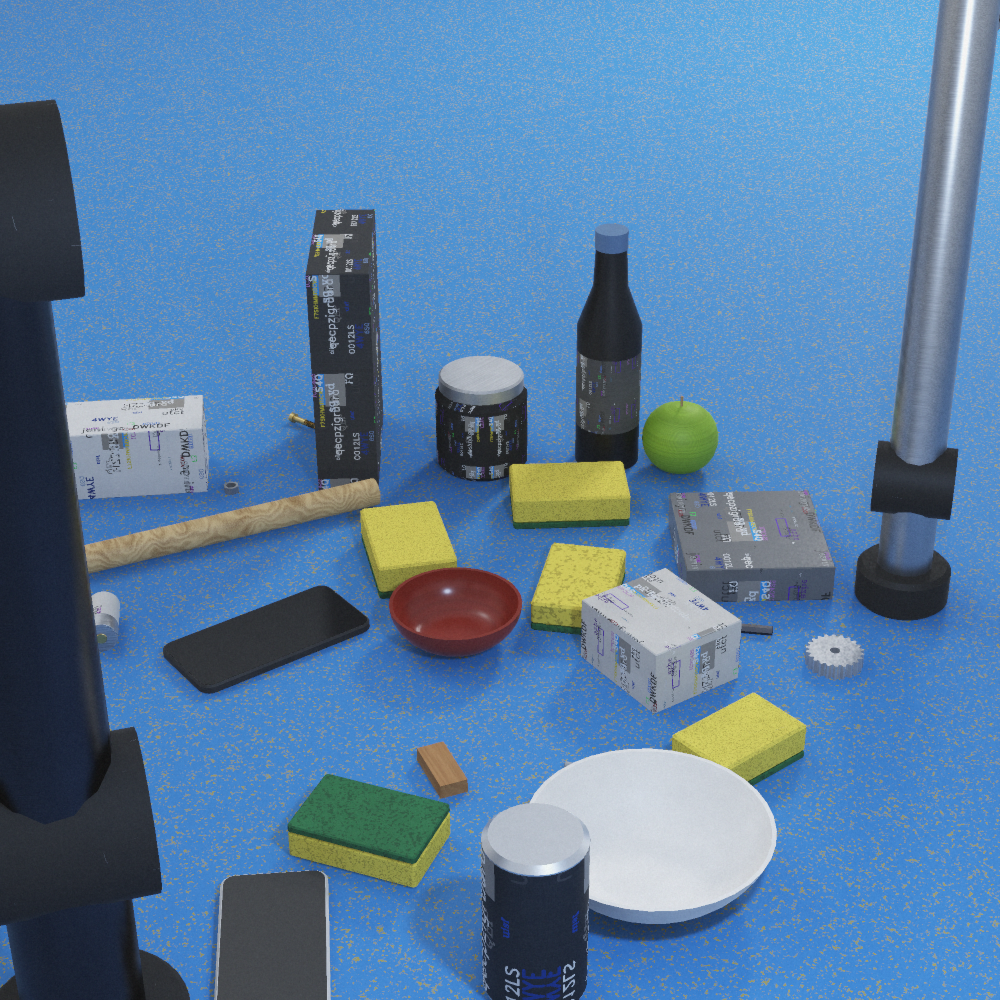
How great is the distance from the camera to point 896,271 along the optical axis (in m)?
2.19

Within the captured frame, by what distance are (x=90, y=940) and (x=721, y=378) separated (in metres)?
1.06

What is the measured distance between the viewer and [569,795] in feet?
4.34

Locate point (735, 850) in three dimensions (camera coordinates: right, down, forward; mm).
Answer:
(160, 238, 1292)

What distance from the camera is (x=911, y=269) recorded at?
4.857ft

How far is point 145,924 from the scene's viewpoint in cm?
125.5

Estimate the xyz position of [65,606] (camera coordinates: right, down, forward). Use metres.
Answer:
(-0.223, 0.055, 0.976)

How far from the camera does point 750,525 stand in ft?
5.36

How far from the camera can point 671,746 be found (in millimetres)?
1418

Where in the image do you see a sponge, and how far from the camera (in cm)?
[369, 830], 129.4 cm

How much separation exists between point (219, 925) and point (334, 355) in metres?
0.60

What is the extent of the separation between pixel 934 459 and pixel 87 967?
2.566 ft

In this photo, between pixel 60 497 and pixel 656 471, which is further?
pixel 656 471

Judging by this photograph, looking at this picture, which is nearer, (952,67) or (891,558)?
(952,67)

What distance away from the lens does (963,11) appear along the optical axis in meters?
1.41

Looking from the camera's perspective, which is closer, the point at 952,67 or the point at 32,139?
the point at 32,139

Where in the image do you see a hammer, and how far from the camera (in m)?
[231,525], 1.666 m

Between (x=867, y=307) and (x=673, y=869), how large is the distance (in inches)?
38.65

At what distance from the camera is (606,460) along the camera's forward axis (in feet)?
5.83
